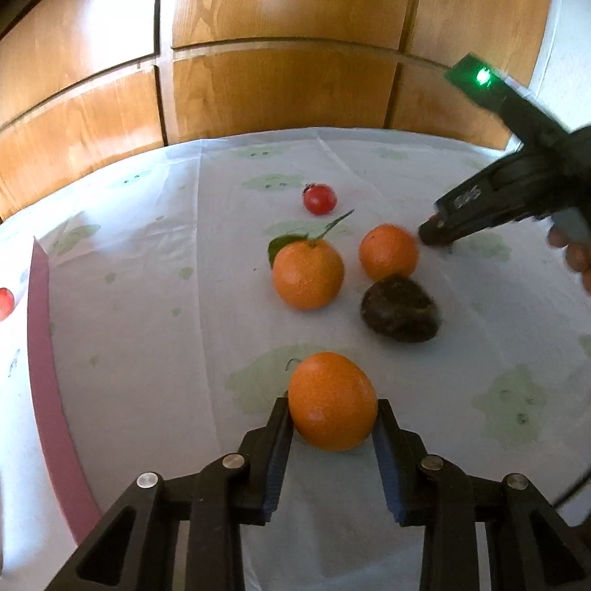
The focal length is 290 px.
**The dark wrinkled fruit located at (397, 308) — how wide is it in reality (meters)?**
Approximately 0.044 m.

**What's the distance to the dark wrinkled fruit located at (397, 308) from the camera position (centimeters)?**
Approximately 14.9 cm.

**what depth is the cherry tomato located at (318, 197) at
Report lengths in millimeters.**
Approximately 226 mm.

